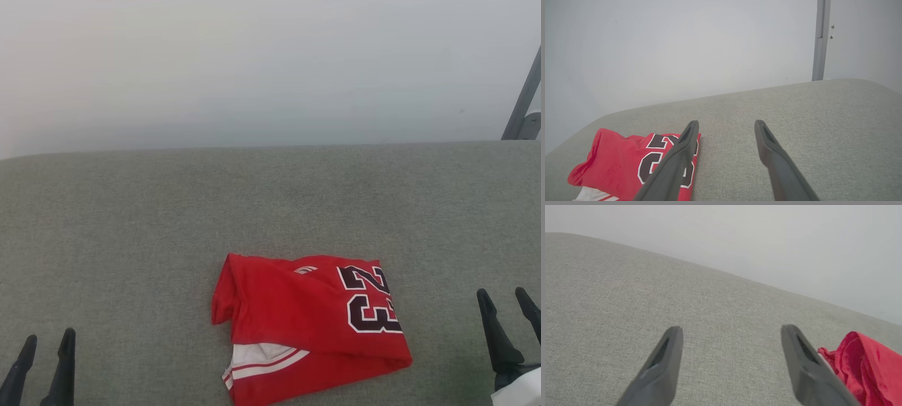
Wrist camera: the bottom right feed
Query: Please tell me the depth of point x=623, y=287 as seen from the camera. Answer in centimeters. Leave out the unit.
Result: 34.9
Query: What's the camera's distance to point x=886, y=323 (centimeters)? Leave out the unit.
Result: 47.7
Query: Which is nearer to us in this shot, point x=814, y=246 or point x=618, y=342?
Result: point x=618, y=342
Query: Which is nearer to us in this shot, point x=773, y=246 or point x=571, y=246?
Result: point x=571, y=246
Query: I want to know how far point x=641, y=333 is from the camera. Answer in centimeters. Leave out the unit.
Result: 28.6
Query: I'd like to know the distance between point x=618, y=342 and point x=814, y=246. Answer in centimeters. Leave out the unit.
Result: 57.5
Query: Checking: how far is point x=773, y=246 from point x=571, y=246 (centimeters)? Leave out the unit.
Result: 46.5
